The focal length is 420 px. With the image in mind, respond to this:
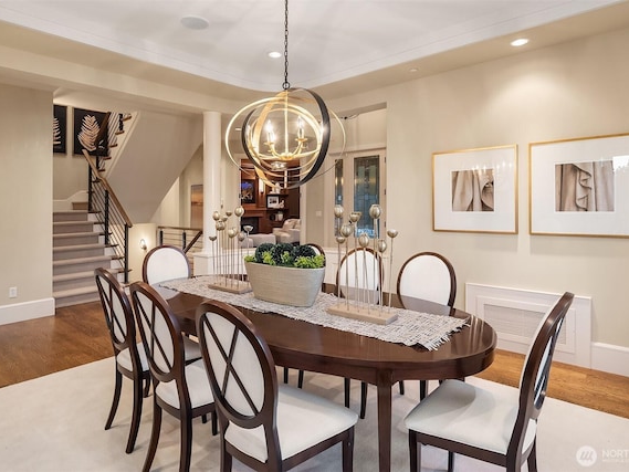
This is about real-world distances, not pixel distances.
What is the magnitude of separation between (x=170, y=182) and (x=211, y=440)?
6493 millimetres

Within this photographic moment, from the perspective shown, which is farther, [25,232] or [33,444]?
[25,232]

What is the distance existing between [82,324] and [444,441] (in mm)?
4310

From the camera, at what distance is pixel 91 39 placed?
349cm

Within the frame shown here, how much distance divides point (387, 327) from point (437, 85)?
3.06 metres

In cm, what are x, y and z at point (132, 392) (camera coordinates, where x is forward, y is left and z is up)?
(294, 127, -109)

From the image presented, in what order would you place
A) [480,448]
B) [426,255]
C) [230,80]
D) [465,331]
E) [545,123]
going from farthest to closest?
[230,80] > [545,123] > [426,255] > [465,331] > [480,448]

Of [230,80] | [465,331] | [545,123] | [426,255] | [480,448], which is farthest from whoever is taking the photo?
[230,80]

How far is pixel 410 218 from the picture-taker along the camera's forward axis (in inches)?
174

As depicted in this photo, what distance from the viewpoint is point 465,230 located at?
397 cm

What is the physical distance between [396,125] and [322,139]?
2.28m

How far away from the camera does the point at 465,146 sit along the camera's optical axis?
13.0 feet

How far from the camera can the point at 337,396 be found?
2.84m

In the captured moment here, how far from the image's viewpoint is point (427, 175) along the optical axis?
427 cm

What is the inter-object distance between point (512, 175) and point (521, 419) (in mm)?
2675

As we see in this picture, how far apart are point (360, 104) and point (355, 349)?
12.3 ft

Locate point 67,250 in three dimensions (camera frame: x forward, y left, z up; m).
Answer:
(6.09, 3.54, -0.21)

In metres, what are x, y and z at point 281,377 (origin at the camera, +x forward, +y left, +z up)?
(3.20, 0.25, -1.08)

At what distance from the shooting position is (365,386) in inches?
101

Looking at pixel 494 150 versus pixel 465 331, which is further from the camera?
pixel 494 150

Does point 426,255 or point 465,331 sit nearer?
point 465,331

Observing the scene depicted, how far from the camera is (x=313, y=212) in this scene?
21.9ft

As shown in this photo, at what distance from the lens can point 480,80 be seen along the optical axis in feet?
12.6
